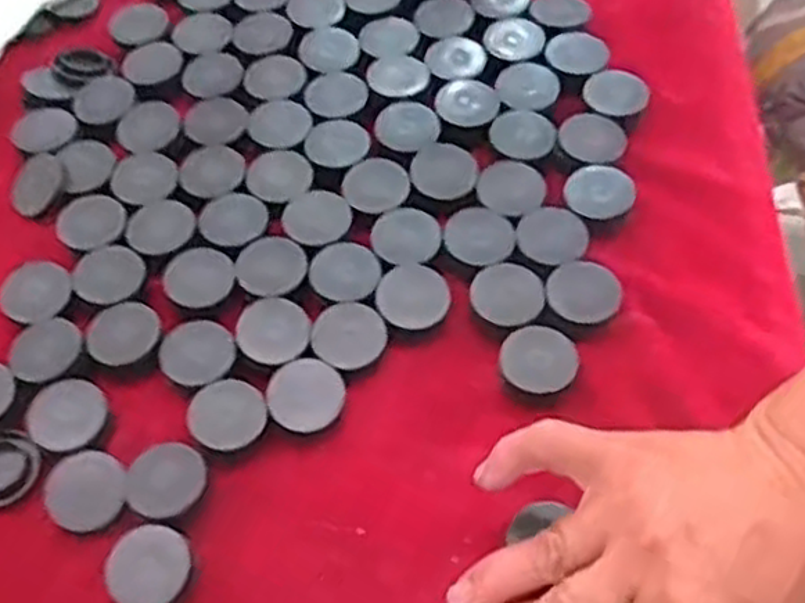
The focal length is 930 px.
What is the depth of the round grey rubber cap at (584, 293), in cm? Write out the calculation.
Opposite edges: (545, 293), (622, 293)
True size ≈ 3.4 cm
Size in pixels = 622 - 545 = 77 px
Distance = focal length × true size / size in pixels = 930 × 3.4 / 77 = 41.1 cm
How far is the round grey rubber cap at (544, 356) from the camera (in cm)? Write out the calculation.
Opposite edges: (498, 360), (580, 360)
True size ≈ 3.5 cm
Size in pixels = 580 - 498 = 82 px
Distance = focal length × true size / size in pixels = 930 × 3.5 / 82 = 39.7 cm
